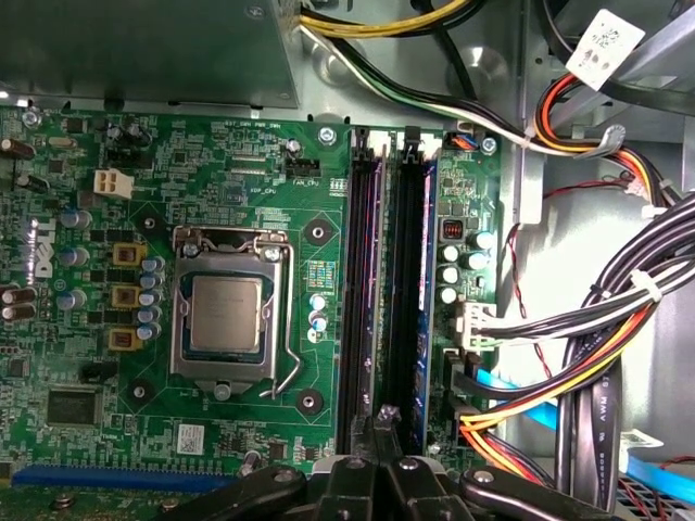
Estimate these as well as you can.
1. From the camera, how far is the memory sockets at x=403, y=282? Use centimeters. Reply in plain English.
Seen from the camera, the memory sockets at x=403, y=282 lies at a depth of 18.5 centimeters.
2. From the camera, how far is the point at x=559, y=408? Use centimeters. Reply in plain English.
Seen from the camera, the point at x=559, y=408 lies at a depth of 15.0 centimeters.
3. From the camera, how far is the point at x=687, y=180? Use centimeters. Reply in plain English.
Seen from the camera, the point at x=687, y=180 lies at a depth of 14.9 centimeters.
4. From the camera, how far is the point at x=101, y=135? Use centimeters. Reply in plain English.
Seen from the camera, the point at x=101, y=135 lies at a depth of 19.2 centimeters.
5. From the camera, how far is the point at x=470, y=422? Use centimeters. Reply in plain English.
Seen from the camera, the point at x=470, y=422 lies at a depth of 16.2 centimeters.
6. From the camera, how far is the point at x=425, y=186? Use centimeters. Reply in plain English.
Seen from the camera, the point at x=425, y=186 lies at a depth of 17.6 centimeters.
